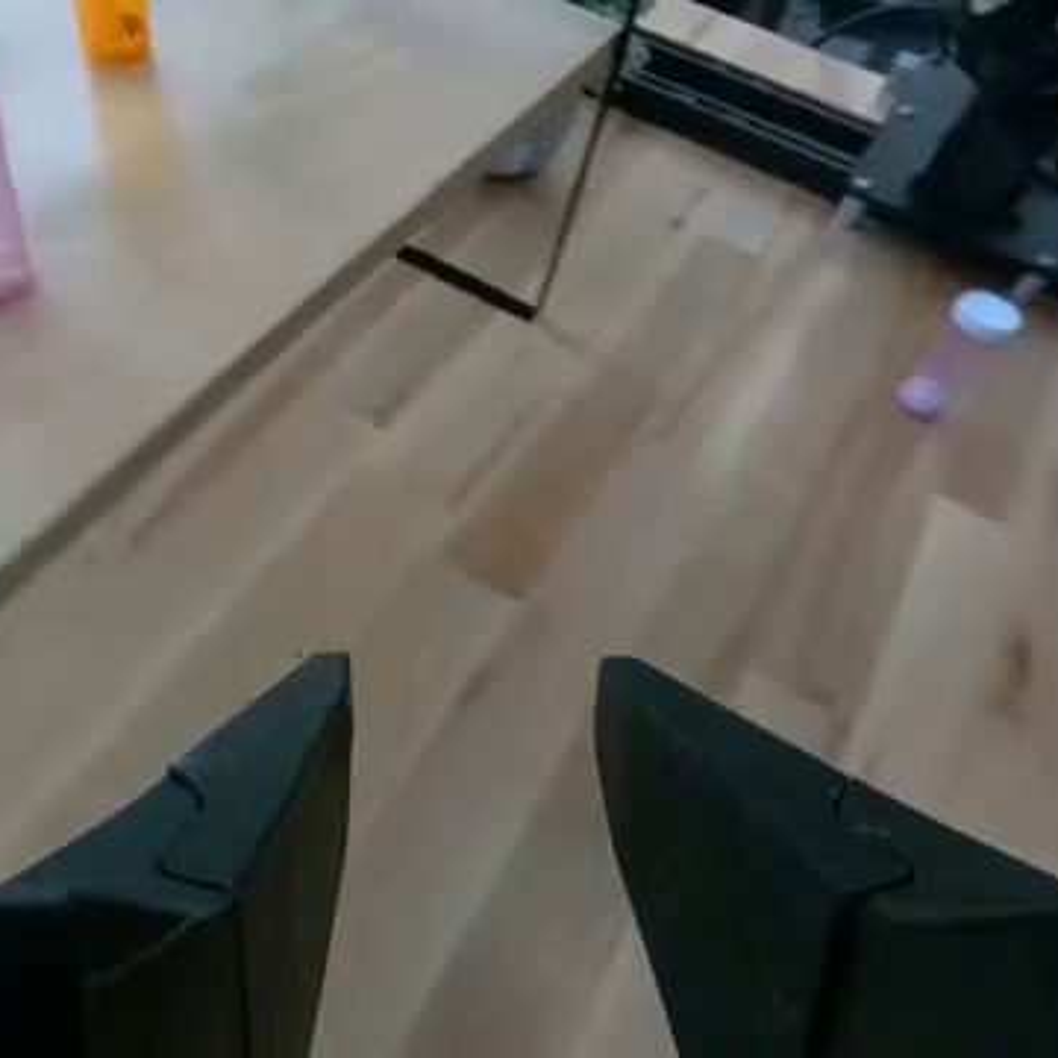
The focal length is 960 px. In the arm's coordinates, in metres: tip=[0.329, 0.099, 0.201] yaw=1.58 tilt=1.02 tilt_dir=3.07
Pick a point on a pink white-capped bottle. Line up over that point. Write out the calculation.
Pink white-capped bottle: pixel (988, 321)
Spot straight below the gripper: (355, 1056)
Gap right in the image ~ 0.272 m
Gap up in the image ~ 0.286 m
Image right, in the arm's axes = (cos(yaw), sin(yaw)) = (cos(1.58), sin(1.58)) = (-0.009, 1.000)
Image up, in the arm's axes = (-sin(yaw), cos(yaw)) = (-1.000, -0.009)
Move = gap right * image right + gap up * image up = 0.272 * (-0.009, 1.000) + 0.286 * (-1.000, -0.009) = (-0.288, 0.269) m
Goal = tip + move = (0.329, 0.099) + (-0.288, 0.269) = (0.041, 0.368) m
Length of the move = sqrt((-0.288)**2 + 0.269**2) = 0.394 m
Lined up to begin with (within 0.02 m)? 0.394 >= 0.02, so no
